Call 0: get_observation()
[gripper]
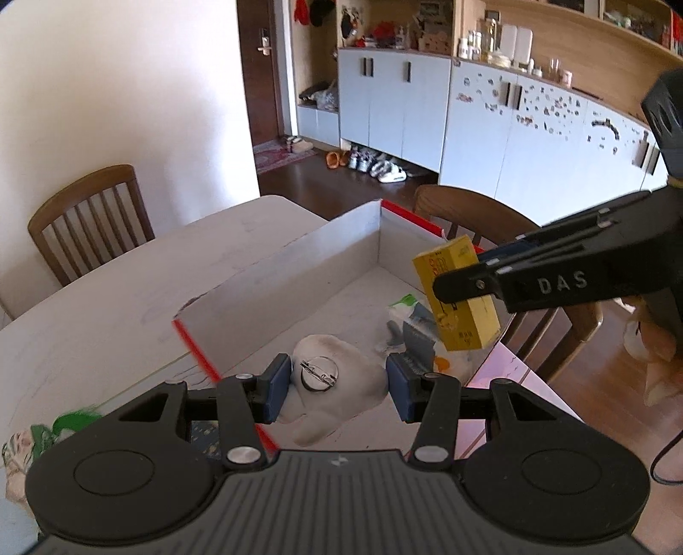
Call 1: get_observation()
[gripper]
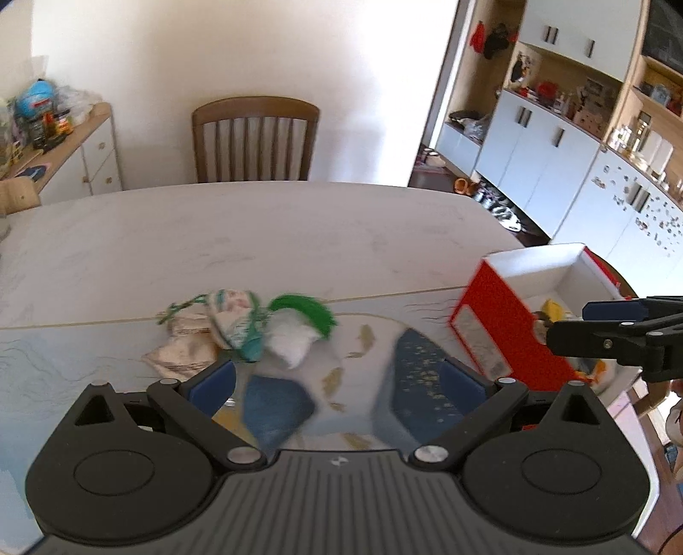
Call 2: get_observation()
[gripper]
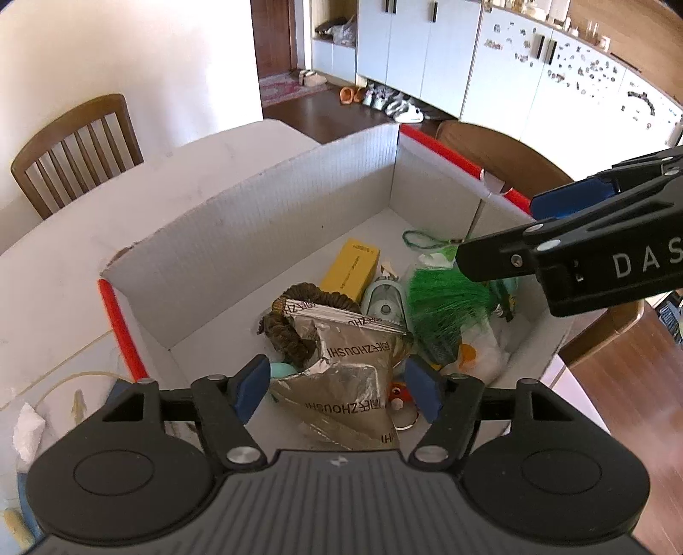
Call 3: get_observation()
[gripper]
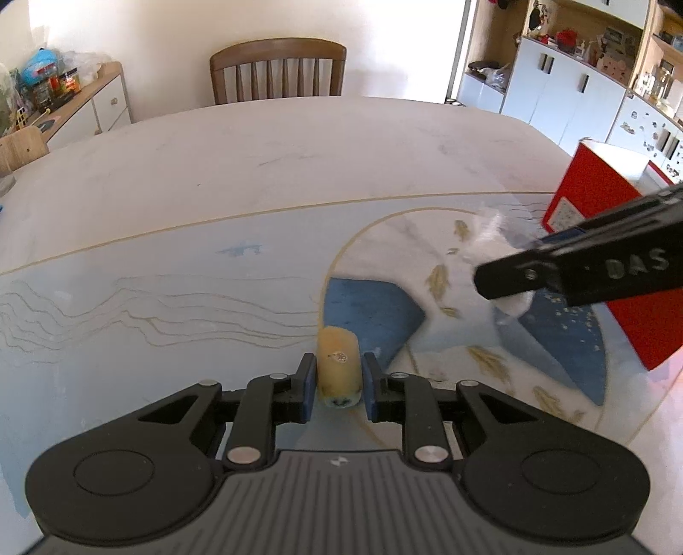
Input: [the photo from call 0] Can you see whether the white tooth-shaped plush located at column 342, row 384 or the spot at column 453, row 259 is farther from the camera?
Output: spot at column 453, row 259
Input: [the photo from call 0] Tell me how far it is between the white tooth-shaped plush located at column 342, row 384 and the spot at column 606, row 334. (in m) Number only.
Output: 1.795
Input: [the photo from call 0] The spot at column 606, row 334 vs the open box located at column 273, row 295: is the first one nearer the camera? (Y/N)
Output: N
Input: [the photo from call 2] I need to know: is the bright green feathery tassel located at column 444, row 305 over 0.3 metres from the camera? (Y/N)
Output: N
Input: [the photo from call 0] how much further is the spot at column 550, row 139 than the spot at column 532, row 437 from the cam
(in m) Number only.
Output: 1.199
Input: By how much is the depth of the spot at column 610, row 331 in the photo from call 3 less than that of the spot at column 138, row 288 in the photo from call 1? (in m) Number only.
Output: 0.130
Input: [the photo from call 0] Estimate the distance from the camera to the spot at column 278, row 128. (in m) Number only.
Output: 2.913
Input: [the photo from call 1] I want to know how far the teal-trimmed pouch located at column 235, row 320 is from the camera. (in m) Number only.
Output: 0.269
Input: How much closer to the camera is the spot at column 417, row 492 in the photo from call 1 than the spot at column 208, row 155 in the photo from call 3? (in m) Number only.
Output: 0.281
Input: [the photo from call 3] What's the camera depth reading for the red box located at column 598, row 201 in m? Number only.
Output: 0.217
